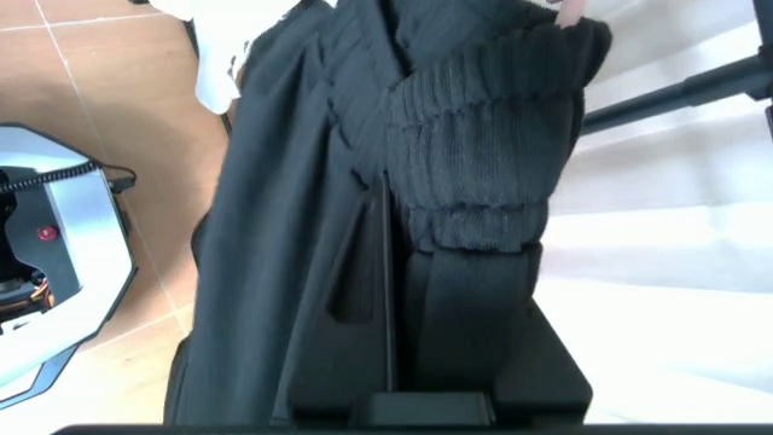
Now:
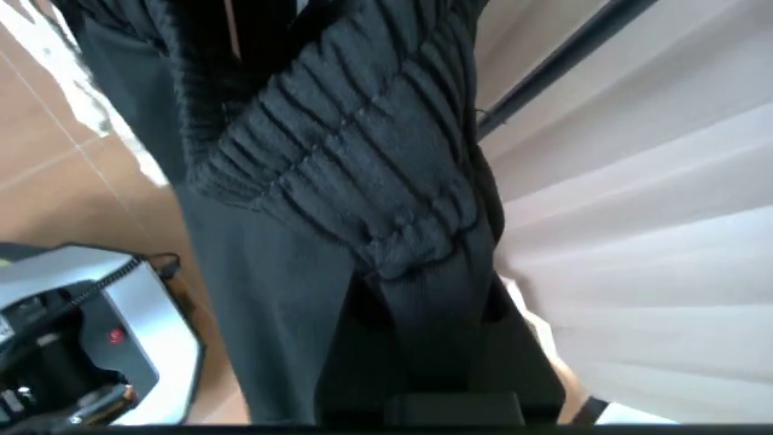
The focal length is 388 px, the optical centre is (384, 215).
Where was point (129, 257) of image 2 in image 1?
[85, 160]
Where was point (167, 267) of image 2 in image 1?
[120, 182]
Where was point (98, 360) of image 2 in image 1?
[19, 252]
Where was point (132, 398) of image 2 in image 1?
[40, 300]
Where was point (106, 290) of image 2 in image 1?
[49, 185]
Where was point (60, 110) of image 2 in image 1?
out of view
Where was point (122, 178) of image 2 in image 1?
[88, 74]
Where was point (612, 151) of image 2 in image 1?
[554, 207]
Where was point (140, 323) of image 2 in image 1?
[76, 228]
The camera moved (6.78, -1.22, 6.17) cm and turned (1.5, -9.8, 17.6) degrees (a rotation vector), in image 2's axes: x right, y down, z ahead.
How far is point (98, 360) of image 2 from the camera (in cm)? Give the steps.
Match in image 1: (19, 252)
Lens distortion: too large to triangulate
Estimated depth ≈ 78.4 cm
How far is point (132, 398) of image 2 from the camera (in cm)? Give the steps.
Match in image 1: (40, 300)
Lens distortion: too large to triangulate
Estimated depth ≈ 80.7 cm
